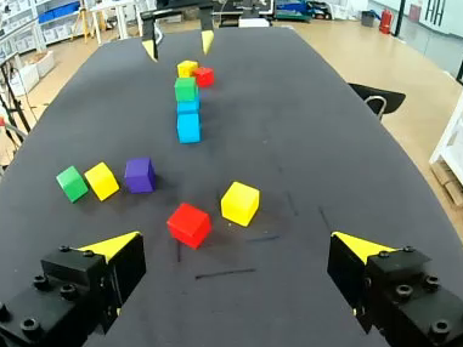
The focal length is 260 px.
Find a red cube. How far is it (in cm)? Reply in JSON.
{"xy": [187, 222], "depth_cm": 23.6}
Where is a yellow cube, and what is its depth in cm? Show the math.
Position in the image: (242, 198)
Edges: (232, 221), (247, 186)
Apparent span = sqrt((247 - 232)^2 + (221 - 186)^2) = 38 px
True span ≈ 4.1 cm
Depth = focal length * true span / apparent span = 260 * 4.1 / 38 = 28.1 cm
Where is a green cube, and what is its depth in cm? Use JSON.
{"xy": [72, 182], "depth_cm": 26.6}
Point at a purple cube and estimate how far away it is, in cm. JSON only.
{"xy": [139, 172], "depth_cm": 28.1}
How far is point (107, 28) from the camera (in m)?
3.743
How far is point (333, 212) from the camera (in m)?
0.278
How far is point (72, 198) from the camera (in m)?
0.271
